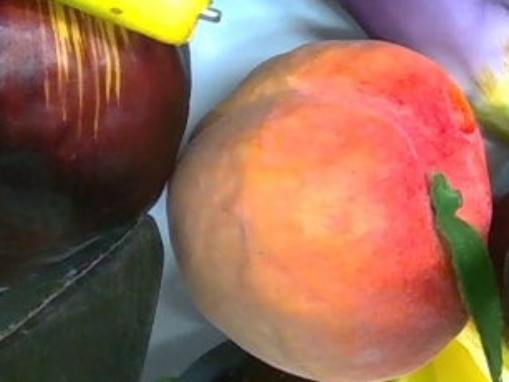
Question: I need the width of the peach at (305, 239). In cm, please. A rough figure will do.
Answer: approximately 5 centimeters

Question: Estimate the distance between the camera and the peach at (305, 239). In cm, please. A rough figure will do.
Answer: approximately 13 centimeters

